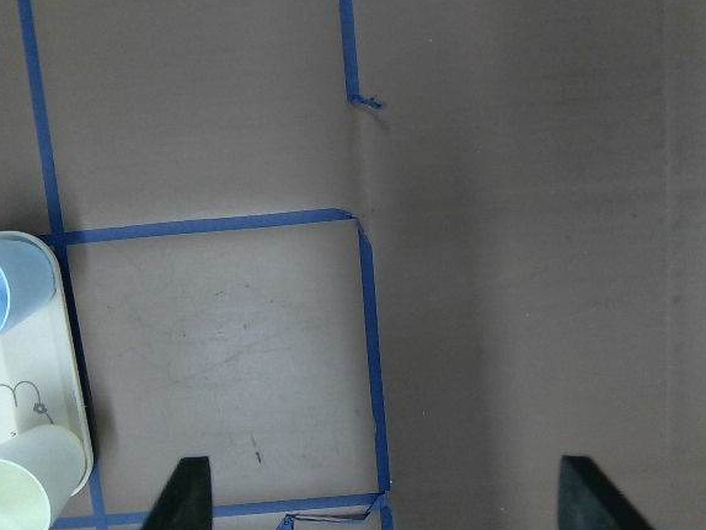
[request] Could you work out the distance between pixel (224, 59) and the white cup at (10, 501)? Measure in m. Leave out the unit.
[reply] 0.382
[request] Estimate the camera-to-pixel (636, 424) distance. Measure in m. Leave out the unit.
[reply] 0.471
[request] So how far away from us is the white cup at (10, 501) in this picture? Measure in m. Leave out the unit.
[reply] 0.444
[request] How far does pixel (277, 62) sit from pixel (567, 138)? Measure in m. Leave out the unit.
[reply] 0.229
